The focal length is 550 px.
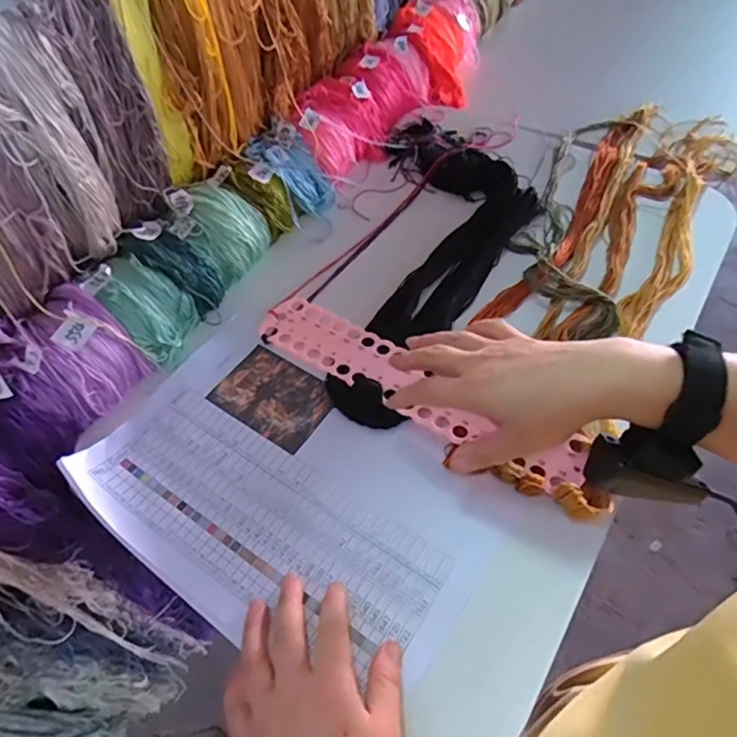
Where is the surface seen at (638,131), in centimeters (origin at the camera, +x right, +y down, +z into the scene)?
(32.5, -28.5, 66.7)

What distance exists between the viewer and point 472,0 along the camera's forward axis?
0.777m

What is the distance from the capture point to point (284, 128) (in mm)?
572

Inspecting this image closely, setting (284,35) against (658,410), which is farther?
(284,35)

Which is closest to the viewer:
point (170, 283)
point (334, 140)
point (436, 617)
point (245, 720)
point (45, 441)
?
point (245, 720)

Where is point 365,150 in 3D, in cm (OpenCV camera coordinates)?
(-0.4, -24.7, 62.8)

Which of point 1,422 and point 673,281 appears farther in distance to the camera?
point 673,281

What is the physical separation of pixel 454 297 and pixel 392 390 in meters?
0.121

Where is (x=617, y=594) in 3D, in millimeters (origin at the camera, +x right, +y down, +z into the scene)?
(559, 507, 1242)

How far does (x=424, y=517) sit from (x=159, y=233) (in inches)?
12.85

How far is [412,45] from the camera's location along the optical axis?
69.0cm

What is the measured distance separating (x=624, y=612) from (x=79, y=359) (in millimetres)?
1242

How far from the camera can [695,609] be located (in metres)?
1.213

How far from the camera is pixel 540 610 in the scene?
37.0 centimetres

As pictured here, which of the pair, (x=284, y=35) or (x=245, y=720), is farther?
(x=284, y=35)

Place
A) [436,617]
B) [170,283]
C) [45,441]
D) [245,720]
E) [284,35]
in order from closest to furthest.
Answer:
[245,720]
[436,617]
[45,441]
[170,283]
[284,35]

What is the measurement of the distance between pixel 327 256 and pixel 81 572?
1.273 feet

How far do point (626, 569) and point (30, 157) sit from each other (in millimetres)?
1364

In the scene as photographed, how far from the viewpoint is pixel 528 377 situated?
34.6 centimetres

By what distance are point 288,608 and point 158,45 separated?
1.417 feet

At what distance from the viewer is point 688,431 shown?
32.1 centimetres

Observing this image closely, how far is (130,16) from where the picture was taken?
0.409 m

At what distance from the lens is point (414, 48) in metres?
0.689
